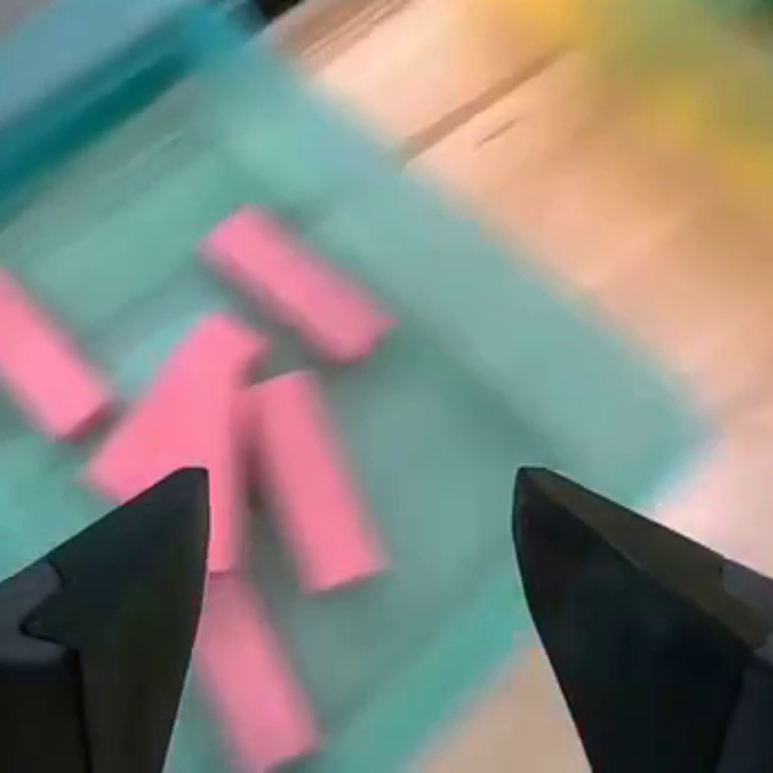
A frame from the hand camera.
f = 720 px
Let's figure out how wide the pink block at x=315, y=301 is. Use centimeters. 2.8 cm.
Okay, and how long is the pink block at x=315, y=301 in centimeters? 7.8 cm.
